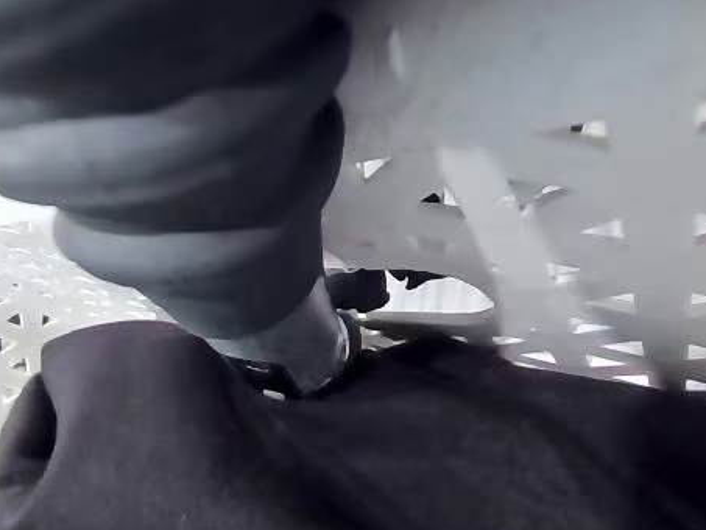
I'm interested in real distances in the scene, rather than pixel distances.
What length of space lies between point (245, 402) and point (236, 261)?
0.046 metres

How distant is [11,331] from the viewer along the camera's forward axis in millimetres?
171

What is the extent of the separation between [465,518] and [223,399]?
2.09 inches

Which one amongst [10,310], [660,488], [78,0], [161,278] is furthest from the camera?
[10,310]

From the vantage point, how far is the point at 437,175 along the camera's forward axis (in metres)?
0.077

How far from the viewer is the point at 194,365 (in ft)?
0.335

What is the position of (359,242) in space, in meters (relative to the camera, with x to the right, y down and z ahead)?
(0.001, -0.004, 0.094)

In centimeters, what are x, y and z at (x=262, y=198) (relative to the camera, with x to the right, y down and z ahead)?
(-1.2, -0.9, 6.2)

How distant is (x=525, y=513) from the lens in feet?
0.276

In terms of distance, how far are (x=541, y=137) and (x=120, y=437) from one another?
97mm

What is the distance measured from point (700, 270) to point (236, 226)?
7.2 centimetres

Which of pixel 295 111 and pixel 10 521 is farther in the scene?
pixel 10 521

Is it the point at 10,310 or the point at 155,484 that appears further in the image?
the point at 10,310

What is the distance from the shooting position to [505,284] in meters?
0.092

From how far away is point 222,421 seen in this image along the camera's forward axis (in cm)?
9.5

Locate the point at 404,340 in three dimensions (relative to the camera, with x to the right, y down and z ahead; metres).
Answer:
(0.013, 0.019, 0.116)

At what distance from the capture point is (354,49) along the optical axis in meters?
0.063

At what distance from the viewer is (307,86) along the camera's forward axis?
55mm

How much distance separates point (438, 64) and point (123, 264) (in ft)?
0.163

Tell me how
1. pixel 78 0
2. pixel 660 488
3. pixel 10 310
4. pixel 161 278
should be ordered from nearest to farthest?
pixel 78 0
pixel 161 278
pixel 660 488
pixel 10 310

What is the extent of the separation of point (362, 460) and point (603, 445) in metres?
0.048

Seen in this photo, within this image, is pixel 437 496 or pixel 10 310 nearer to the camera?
pixel 437 496

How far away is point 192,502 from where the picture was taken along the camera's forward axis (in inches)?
3.44
